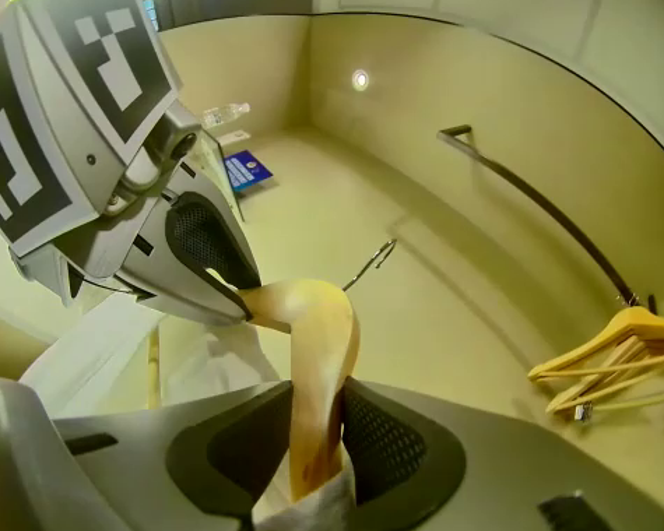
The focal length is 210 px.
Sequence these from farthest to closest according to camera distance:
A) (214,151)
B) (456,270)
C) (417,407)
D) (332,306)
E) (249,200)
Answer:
(249,200), (456,270), (214,151), (332,306), (417,407)

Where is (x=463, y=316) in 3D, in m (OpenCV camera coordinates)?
(0.338, 0.130, 0.491)

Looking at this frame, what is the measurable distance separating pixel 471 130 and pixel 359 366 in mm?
751

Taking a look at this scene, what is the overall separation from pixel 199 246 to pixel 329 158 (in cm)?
83.9

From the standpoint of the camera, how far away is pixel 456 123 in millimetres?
560

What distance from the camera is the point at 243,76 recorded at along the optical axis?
700 millimetres

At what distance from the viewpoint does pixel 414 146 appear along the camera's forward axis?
72.7cm

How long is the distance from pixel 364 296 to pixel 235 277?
0.380 metres

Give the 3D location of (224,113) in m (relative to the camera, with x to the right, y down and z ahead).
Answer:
(-0.384, -0.553, 0.616)

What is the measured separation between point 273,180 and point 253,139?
0.422m

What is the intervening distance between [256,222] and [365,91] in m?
0.713

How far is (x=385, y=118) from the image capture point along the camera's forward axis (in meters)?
0.747

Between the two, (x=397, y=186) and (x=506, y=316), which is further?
(x=397, y=186)

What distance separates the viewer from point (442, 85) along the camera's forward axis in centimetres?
51.6

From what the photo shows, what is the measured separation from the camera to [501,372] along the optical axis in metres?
0.412

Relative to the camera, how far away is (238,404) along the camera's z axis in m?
0.069

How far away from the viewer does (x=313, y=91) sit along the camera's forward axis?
93.2 centimetres

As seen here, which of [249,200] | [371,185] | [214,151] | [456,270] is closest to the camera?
[214,151]

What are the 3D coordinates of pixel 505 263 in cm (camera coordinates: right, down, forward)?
(58.2, -0.8, 60.3)

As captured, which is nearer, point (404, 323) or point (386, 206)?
point (404, 323)

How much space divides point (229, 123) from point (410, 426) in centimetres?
115.0

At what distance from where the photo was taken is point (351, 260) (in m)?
0.559

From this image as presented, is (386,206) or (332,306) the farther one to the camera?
(386,206)
